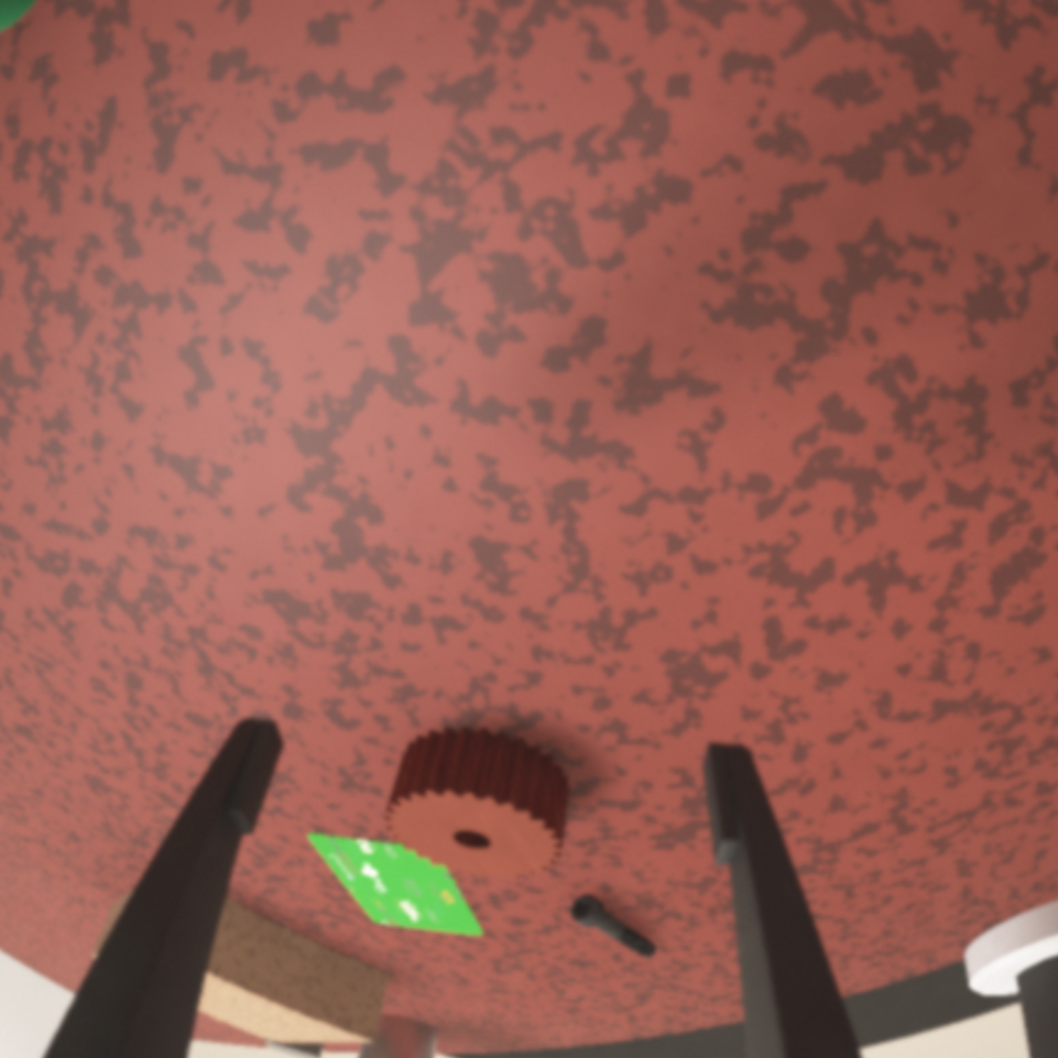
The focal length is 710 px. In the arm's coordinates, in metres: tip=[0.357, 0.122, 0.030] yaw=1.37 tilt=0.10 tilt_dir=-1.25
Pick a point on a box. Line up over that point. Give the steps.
Box: at (285, 983)
Spot straight below the gripper: (541, 505)
Offset right in the picture ≈ -0.133 m
Offset up in the picture ≈ -0.295 m
Picture right, in the arm's axes = (cos(yaw), sin(yaw)) = (cos(1.37), sin(1.37)) = (0.199, 0.980)
Picture up, in the arm's axes = (-sin(yaw), cos(yaw)) = (-0.980, 0.199)
Move = offset right · picture right + offset up · picture up = -0.133 · (0.199, 0.980) + (-0.295) · (-0.980, 0.199) = (0.263, -0.189) m
New position = tip + move = (0.357, 0.122) + (0.263, -0.189) = (0.620, -0.067) m
Length of the move = √(0.263² + (-0.189)²) = 0.324 m
Lined up before the move (within 0.02 m)? 0.324 ≥ 0.02, so no
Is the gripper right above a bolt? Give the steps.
Bolt: at (593, 914)
Spot straight below the gripper: (541, 505)
Offset right in the picture ≈ 0.022 m
Offset up in the picture ≈ -0.174 m
Picture right, in the arm's axes = (cos(yaw), sin(yaw)) = (cos(1.37), sin(1.37)) = (0.199, 0.980)
Picture up, in the arm's axes = (-sin(yaw), cos(yaw)) = (-0.980, 0.199)
Move = offset right · picture right + offset up · picture up = 0.022 · (0.199, 0.980) + (-0.174) · (-0.980, 0.199) = (0.175, -0.013) m
New position = tip + move = (0.357, 0.122) + (0.175, -0.013) = (0.532, 0.109) m
Length of the move = √(0.175² + (-0.013)²) = 0.175 m
Lined up (within 0.02 m)? 0.175 ≥ 0.02, so no
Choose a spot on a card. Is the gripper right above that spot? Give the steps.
Card: at (397, 885)
Spot straight below the gripper: (541, 505)
Offset right in the picture ≈ -0.058 m
Offset up in the picture ≈ -0.193 m
Picture right, in the arm's axes = (cos(yaw), sin(yaw)) = (cos(1.37), sin(1.37)) = (0.199, 0.980)
Picture up, in the arm's axes = (-sin(yaw), cos(yaw)) = (-0.980, 0.199)
Move = offset right · picture right + offset up · picture up = -0.058 · (0.199, 0.980) + (-0.193) · (-0.980, 0.199) = (0.178, -0.095) m
New position = tip + move = (0.357, 0.122) + (0.178, -0.095) = (0.535, 0.027) m
Length of the move = √(0.178² + (-0.095)²) = 0.202 m
Lined up (within 0.02 m)? 0.202 ≥ 0.02, so no
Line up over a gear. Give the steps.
Gear: at (481, 799)
Spot straight below the gripper: (541, 505)
Offset right in the picture ≈ -0.012 m
Offset up in the picture ≈ -0.078 m
Picture right, in the arm's axes = (cos(yaw), sin(yaw)) = (cos(1.37), sin(1.37)) = (0.199, 0.980)
Picture up, in the arm's axes = (-sin(yaw), cos(yaw)) = (-0.980, 0.199)
Move = offset right · picture right + offset up · picture up = -0.012 · (0.199, 0.980) + (-0.078) · (-0.980, 0.199) = (0.074, -0.027) m
New position = tip + move = (0.357, 0.122) + (0.074, -0.027) = (0.431, 0.095) m
Length of the move = √(0.074² + (-0.027)²) = 0.079 m
Lined up before the move (within 0.02 m)? 0.079 ≥ 0.02, so no
